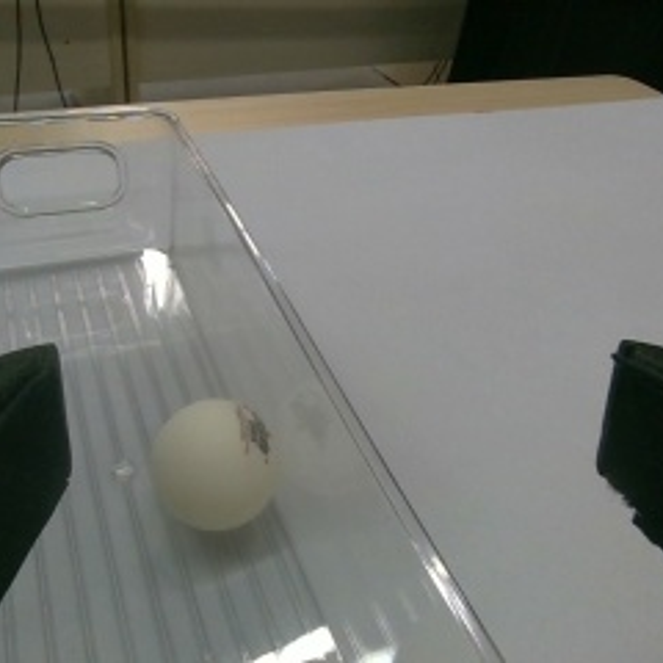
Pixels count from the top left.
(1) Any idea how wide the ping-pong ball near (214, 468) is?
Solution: Probably around 3.6 centimeters.
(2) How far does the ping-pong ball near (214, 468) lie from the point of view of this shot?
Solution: 17.1 centimeters or so.
